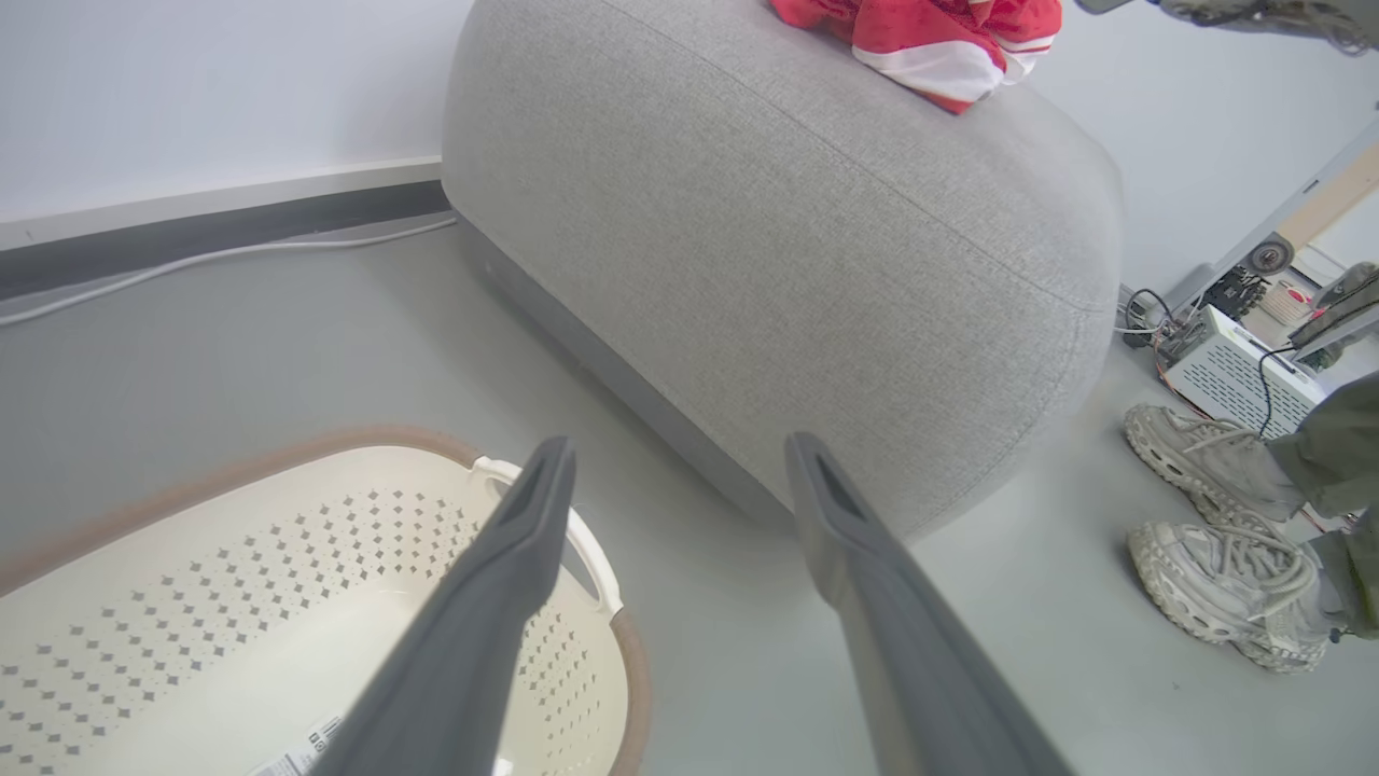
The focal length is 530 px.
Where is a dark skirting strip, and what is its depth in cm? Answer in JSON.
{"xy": [216, 232], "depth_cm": 50.2}
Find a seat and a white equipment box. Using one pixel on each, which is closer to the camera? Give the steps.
Seat: at (776, 236), depth ≈ 33.0 cm
White equipment box: at (1238, 378), depth ≈ 109.0 cm
Compare the depths: 33.0 < 109.0
Closer to the camera: seat
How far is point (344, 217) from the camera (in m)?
0.598
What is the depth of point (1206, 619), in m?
0.639
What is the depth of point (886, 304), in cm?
31.0
